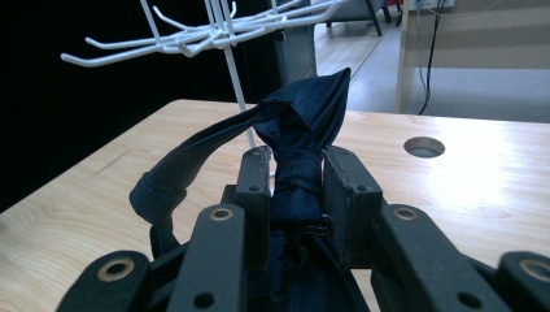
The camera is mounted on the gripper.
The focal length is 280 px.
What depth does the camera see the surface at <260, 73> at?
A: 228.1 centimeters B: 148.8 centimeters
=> B
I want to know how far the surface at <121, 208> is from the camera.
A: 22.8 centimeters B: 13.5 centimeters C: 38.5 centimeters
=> C
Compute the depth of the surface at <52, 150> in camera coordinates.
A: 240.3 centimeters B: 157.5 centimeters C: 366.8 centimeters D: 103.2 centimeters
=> D
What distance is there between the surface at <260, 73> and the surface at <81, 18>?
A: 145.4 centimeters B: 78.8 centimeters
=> B
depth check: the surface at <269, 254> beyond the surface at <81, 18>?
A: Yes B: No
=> B
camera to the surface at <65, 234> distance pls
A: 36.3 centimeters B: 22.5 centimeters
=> A
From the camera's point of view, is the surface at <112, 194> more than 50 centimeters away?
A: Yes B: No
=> B
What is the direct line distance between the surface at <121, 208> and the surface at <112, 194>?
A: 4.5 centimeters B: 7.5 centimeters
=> A
